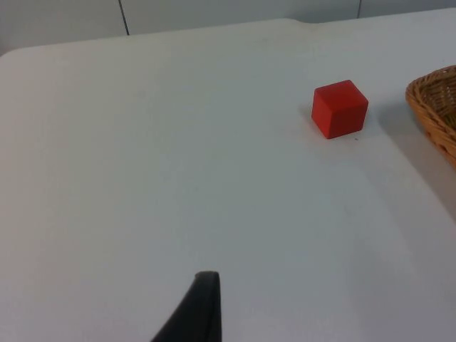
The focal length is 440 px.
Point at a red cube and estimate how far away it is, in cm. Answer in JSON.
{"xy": [340, 109], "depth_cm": 52.3}
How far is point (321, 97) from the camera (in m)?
0.540
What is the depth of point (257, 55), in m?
0.688
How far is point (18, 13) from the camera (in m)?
0.693
